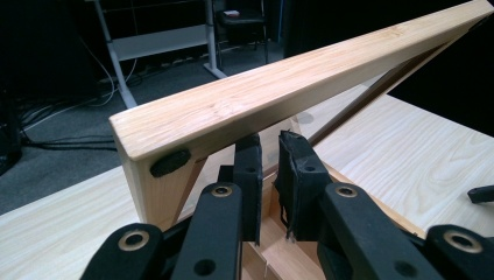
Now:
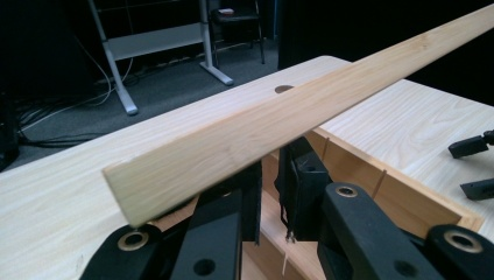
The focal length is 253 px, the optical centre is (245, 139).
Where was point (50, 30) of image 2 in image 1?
[55, 31]
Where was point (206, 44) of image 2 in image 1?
[211, 46]
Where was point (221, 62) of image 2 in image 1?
[225, 64]
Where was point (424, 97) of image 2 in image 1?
[440, 129]
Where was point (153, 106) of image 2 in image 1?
hidden
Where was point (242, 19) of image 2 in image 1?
[248, 22]
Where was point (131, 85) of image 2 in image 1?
[134, 86]
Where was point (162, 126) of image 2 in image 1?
hidden
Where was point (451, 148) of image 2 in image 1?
[471, 193]
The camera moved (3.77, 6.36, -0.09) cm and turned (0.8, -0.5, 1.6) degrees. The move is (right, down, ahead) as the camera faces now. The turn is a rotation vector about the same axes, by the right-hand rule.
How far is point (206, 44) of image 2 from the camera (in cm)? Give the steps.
In image 1: (211, 46)
Lens distortion: small
With the camera's turn undone = (211, 46) rotated by (-0.8, 0.5, -1.6) degrees = (211, 51)
Disparity in y = 51 − 44 = 7 px, too small to triangulate
Depth by eye ≈ 214.6 cm
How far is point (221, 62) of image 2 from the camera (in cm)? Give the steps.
In image 1: (225, 64)
Lens distortion: small
With the camera's turn undone = (225, 64) rotated by (-0.8, 0.5, -1.6) degrees = (225, 68)
Disparity in y = 68 − 62 = 6 px, too small to triangulate
Depth by eye ≈ 249.2 cm
